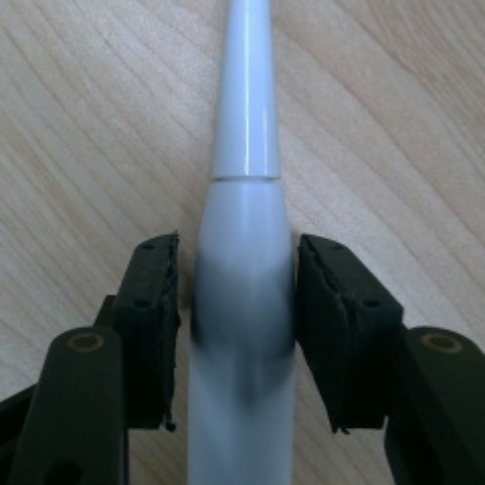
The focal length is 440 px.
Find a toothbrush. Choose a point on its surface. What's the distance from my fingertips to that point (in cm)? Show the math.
Where the fingertips would meet: pixel (236, 267), depth ≈ 11.2 cm
Toothbrush: pixel (241, 334), depth ≈ 8.4 cm
Forward = object depth - fingertip depth = 8.4 - 11.2 = -2.8 cm
Right of the fingertips ≈ -0.1 cm
Down from the fingertips ≈ 1.1 cm
Total distance = √(forward² + right² + down²) = √((-2.8)² + (-0.1)² + 1.1²) = 3.0 cm
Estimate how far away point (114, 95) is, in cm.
10.9
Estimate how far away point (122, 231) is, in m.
0.112
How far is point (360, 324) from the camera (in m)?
0.068
